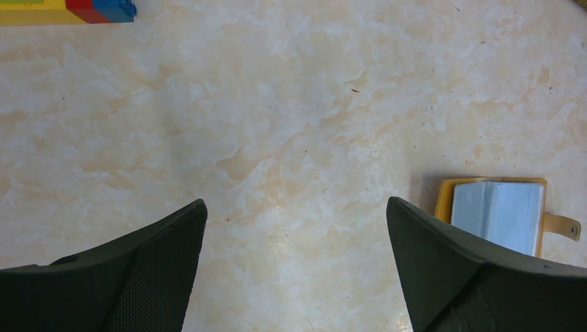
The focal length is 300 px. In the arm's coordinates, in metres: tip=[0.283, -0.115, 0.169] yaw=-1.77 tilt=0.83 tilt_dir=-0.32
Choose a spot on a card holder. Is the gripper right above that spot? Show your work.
Card holder: pixel (494, 210)
Going straight down, the gripper lands at: (277, 177)
Error right in the picture ≈ 0.239 m
Error up in the picture ≈ -0.037 m
Picture right, in the arm's axes = (cos(yaw), sin(yaw)) = (cos(-1.77), sin(-1.77)) = (-0.198, -0.980)
Picture up, in the arm's axes = (-sin(yaw), cos(yaw)) = (0.980, -0.198)
Move = error right × picture right + error up × picture up = 0.239 × (-0.198, -0.980) + (-0.037) × (0.980, -0.198) = (-0.084, -0.227) m
Target = tip + move = (0.283, -0.115) + (-0.084, -0.227) = (0.199, -0.342) m
Distance to move = √((-0.084)² + (-0.227)²) = 0.242 m
Lined up (within 0.02 m)? 0.242 ≥ 0.02, so no
